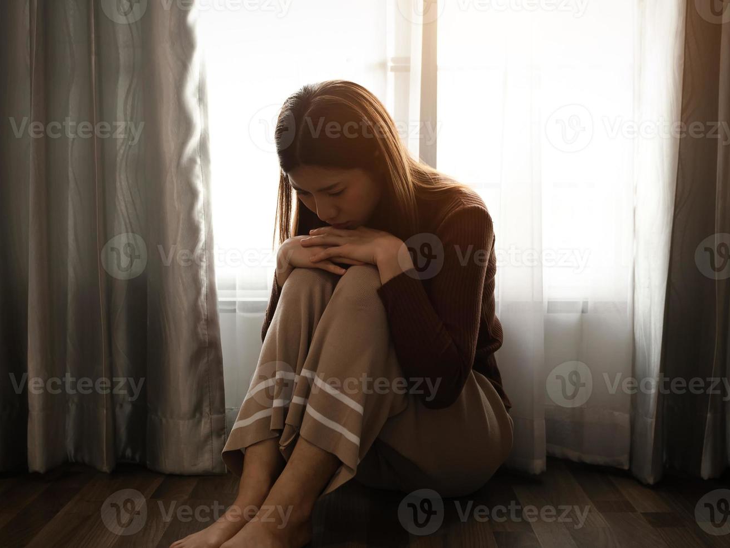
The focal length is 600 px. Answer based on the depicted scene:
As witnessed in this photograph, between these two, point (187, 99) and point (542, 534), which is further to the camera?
point (187, 99)

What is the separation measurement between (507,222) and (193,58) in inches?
35.5

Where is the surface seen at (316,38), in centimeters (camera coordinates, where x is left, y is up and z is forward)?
(13, 63, 162)

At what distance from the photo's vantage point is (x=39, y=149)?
1.56 meters

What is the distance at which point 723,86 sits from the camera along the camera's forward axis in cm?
144

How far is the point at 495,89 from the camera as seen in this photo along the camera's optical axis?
5.14 ft

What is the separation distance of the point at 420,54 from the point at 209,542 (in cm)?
124

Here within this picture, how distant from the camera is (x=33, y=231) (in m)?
1.55

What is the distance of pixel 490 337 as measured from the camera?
1.39 meters

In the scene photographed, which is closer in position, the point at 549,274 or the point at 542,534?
the point at 542,534

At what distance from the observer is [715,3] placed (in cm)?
145

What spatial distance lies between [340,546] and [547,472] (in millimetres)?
669

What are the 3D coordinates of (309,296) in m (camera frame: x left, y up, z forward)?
(0.11, -0.04, 1.19)

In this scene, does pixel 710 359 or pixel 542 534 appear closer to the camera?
pixel 542 534

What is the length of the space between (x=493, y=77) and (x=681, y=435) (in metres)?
1.07

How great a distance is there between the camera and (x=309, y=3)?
1621 millimetres

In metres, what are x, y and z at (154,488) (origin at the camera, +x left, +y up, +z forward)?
(0.51, -0.52, 1.49)

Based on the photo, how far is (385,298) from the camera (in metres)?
1.16

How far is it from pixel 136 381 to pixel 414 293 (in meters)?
0.90

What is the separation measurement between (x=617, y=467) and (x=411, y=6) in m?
1.34

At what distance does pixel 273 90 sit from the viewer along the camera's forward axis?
1.64 m
